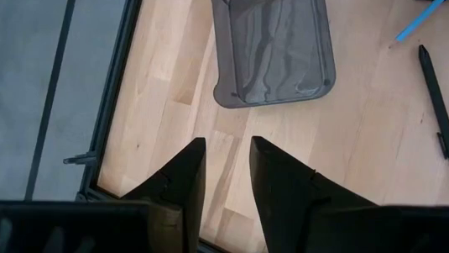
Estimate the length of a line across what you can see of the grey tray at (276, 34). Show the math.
Real size ≈ 15.1 cm
Edge pixels: (215, 33), (327, 20)
Size in the image = √((327 - 215)² + (33 - 20)²) = 113 px
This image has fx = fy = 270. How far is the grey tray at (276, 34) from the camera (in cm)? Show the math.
Distance from the camera = focal length · real size / size in the image = 270 · 15.1 / 113 = 36.1 cm
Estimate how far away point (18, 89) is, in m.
2.002
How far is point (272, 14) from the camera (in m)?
0.395
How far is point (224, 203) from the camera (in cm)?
40.7
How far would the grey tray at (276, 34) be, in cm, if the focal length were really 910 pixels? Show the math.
Distance from the camera = focal length · real size / size in the image = 910 · 15.1 / 113 = 121.6 cm
